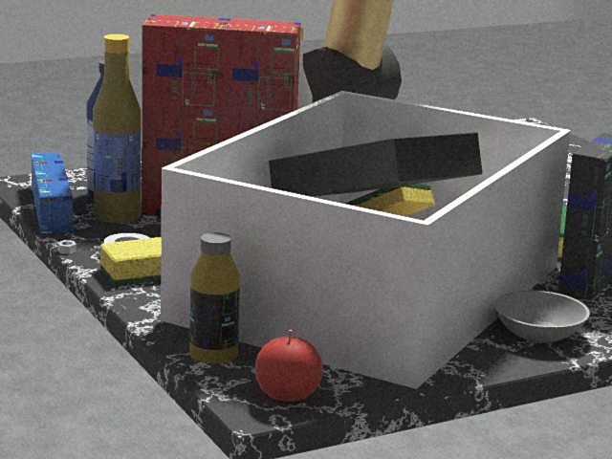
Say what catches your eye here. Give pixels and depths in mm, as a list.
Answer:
- bottle (214, 301): 1454 mm

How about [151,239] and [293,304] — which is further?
[151,239]

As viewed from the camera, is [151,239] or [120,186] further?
[120,186]

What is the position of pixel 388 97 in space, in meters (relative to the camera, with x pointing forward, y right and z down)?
(2.071, 0.116, -0.186)

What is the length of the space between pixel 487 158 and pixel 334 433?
51.3 cm

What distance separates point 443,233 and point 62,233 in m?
0.58

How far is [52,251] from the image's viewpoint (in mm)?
1760

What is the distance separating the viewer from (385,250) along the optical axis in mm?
1413

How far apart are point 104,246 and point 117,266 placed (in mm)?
46

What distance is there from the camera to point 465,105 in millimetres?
5778

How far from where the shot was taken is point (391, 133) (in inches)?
71.74

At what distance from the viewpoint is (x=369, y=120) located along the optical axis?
1.83m

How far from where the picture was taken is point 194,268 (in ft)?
4.80

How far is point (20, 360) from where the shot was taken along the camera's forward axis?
342.9 cm

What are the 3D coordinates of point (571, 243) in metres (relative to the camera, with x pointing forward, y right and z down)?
(1.666, 0.299, 0.016)

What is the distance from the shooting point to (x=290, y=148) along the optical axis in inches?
68.50

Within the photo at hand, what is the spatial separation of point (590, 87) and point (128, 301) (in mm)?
4771

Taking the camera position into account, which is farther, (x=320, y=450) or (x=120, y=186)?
(x=320, y=450)
